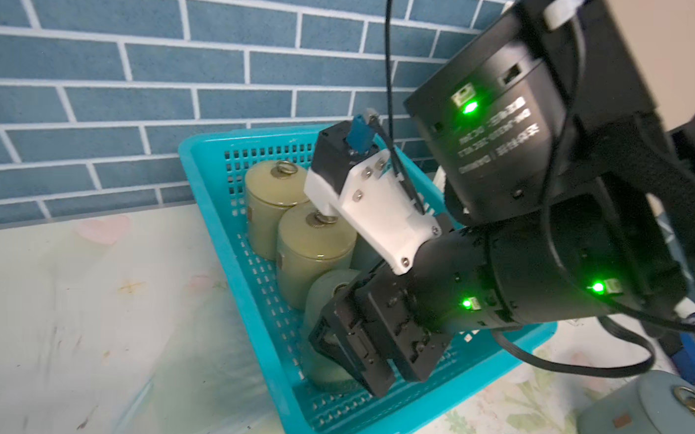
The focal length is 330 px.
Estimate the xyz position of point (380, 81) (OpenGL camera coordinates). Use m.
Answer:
(0.050, 0.184, -0.524)

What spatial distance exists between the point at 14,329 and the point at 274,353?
27.3cm

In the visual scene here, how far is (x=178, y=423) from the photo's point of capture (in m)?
0.27

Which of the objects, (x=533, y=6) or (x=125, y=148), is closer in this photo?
(x=533, y=6)

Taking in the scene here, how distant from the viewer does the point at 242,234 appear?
438mm

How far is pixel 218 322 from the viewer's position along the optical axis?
34.3cm

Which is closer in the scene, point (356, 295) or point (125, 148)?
point (356, 295)

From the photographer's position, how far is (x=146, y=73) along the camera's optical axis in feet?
1.28

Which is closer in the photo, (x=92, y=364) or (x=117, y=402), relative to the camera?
(x=117, y=402)

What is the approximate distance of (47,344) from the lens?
30.0 centimetres

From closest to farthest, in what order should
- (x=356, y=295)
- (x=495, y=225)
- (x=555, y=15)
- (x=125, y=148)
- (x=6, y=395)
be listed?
1. (x=555, y=15)
2. (x=495, y=225)
3. (x=356, y=295)
4. (x=6, y=395)
5. (x=125, y=148)

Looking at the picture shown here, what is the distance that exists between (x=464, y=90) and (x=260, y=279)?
325mm

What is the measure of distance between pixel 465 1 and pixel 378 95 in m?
0.17

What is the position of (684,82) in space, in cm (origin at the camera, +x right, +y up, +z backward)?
(30.9, 11.3, -30.9)

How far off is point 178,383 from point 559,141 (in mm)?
332

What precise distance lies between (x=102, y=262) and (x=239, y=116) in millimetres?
230

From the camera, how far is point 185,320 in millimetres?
338

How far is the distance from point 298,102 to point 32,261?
1.147 ft

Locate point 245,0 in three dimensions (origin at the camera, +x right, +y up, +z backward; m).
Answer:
(-0.108, 0.213, -0.393)

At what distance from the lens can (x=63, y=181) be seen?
1.373 feet

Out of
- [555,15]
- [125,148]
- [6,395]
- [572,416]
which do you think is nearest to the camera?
[555,15]

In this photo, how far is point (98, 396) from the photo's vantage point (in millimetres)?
274

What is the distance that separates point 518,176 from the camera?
0.13m
